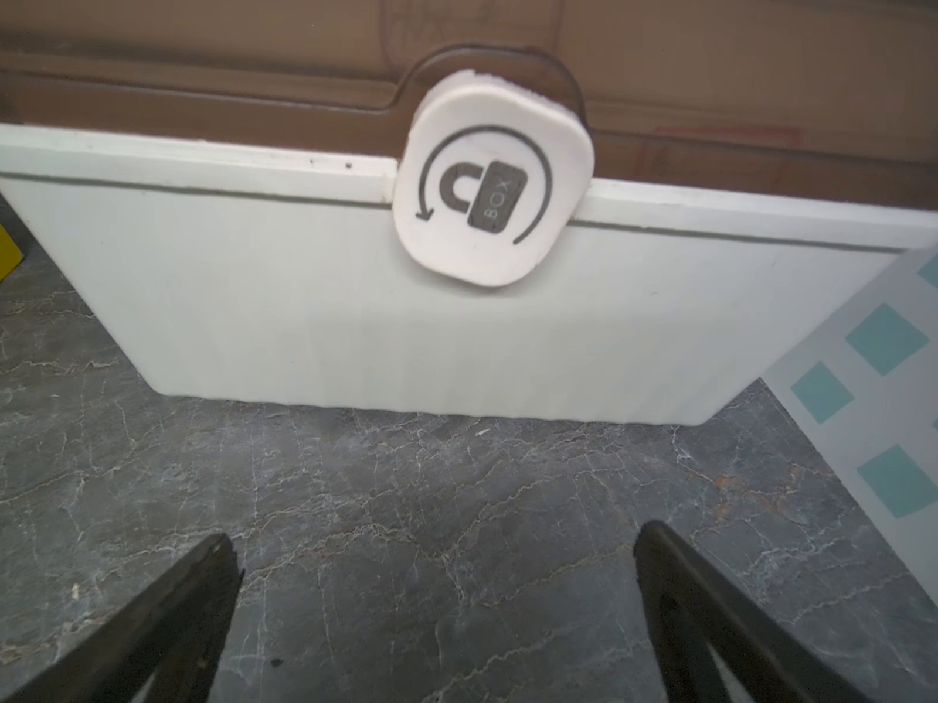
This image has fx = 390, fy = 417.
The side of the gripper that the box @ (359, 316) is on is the left.
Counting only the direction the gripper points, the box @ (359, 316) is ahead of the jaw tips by 84 mm.
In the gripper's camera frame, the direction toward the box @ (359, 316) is up.
